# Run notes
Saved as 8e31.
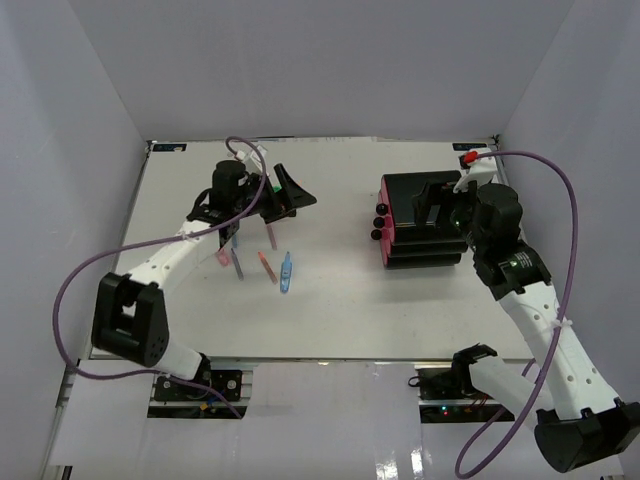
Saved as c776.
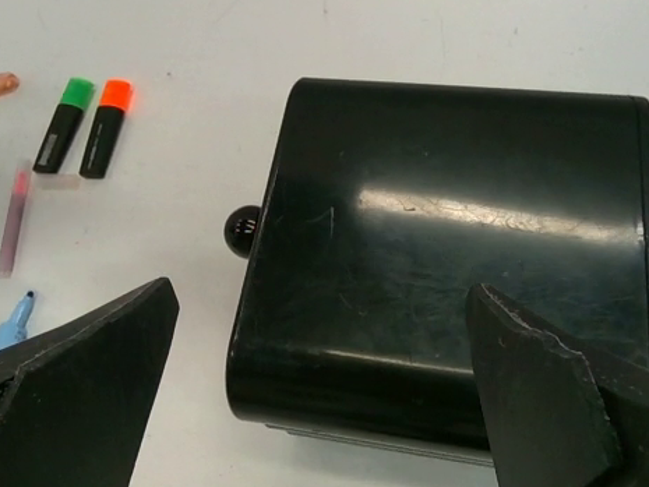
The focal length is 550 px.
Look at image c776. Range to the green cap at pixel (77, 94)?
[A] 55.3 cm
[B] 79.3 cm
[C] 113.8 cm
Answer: [A] 55.3 cm
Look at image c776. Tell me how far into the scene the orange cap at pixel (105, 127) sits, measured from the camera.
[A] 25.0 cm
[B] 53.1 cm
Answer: [B] 53.1 cm
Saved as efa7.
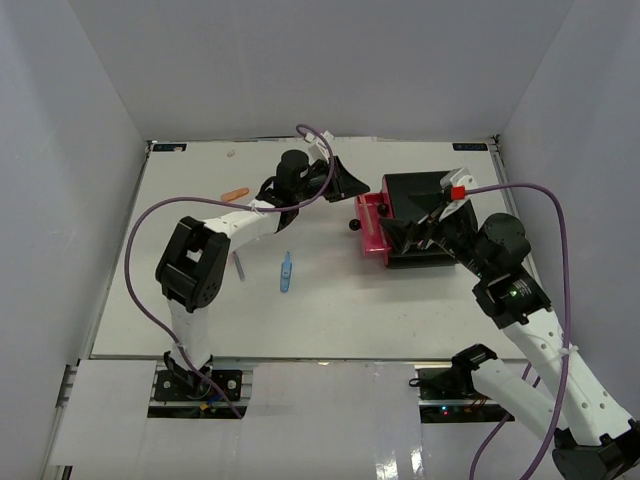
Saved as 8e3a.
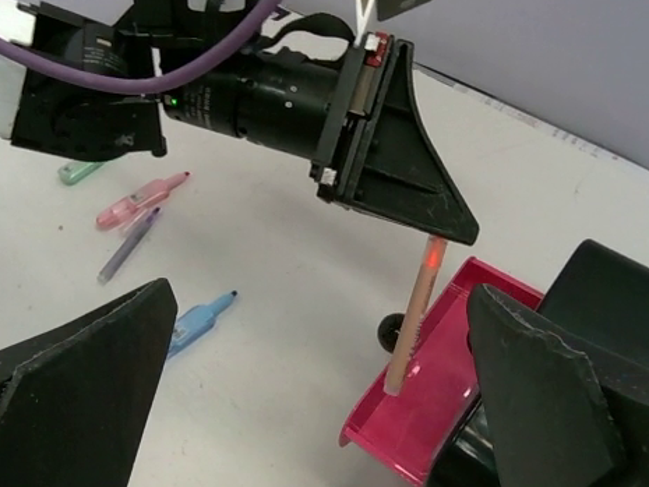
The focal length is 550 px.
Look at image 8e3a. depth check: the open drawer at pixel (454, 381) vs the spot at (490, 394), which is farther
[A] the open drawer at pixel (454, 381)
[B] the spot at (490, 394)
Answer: [A] the open drawer at pixel (454, 381)
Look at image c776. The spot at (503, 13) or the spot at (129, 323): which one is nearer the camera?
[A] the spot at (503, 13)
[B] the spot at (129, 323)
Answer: [B] the spot at (129, 323)
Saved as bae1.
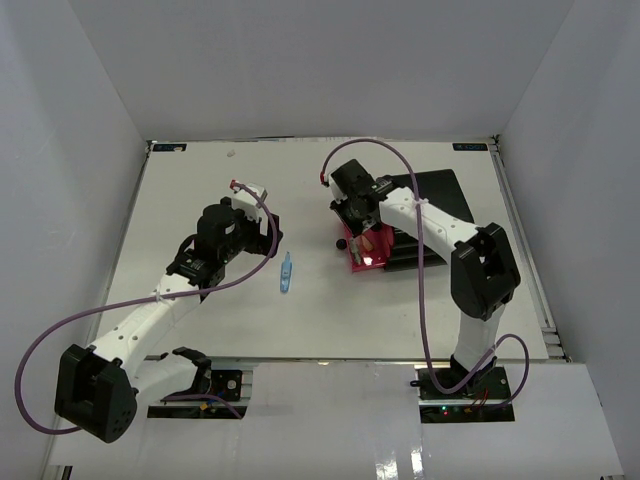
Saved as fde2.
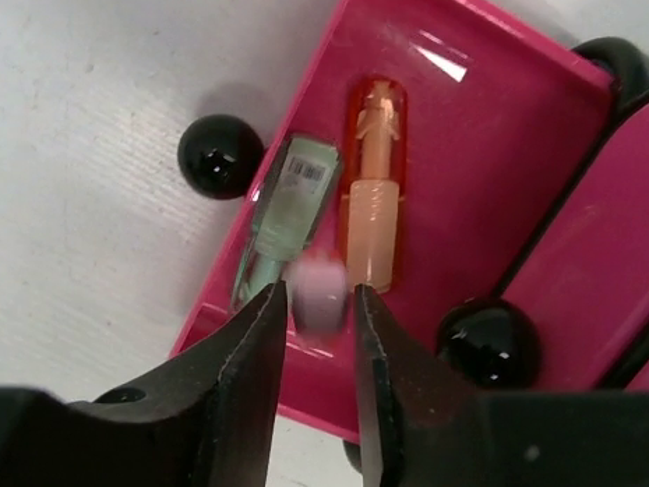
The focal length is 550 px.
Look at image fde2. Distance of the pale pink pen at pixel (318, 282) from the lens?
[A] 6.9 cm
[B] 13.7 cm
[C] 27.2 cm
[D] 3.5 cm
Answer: [B] 13.7 cm
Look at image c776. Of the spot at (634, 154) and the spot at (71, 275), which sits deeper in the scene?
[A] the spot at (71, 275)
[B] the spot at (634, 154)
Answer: [A] the spot at (71, 275)
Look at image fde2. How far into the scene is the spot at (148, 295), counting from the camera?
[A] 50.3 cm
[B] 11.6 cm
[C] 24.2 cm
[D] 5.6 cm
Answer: [C] 24.2 cm
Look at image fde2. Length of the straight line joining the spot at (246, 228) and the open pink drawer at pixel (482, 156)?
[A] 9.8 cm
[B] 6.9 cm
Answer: [A] 9.8 cm
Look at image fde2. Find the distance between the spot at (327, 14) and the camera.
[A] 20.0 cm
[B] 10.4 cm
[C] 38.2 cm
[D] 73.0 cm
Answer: [A] 20.0 cm
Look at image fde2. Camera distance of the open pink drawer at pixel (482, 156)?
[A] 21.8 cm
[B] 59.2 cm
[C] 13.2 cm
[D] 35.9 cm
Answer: [A] 21.8 cm
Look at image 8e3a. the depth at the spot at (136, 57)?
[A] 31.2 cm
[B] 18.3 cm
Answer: [A] 31.2 cm
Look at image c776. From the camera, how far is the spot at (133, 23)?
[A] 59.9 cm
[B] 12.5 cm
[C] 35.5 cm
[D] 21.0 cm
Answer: [A] 59.9 cm
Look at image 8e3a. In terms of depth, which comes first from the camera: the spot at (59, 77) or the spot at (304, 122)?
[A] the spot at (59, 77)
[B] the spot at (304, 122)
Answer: [A] the spot at (59, 77)
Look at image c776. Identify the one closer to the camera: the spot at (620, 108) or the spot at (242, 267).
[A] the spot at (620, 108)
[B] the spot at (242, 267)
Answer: [A] the spot at (620, 108)
